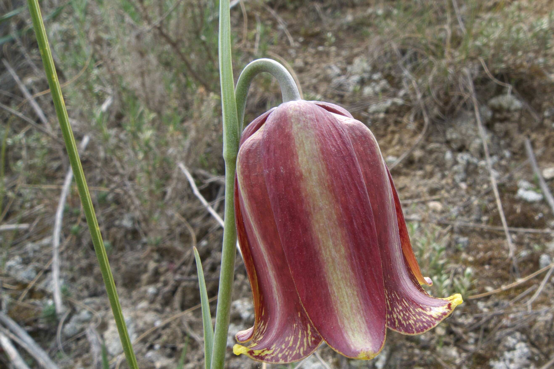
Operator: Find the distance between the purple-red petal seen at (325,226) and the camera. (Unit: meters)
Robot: About 0.09 meters.
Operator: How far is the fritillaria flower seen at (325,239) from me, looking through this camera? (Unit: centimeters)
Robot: 9 centimeters from the camera.
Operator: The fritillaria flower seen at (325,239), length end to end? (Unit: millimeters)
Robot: Roughly 37 millimeters.
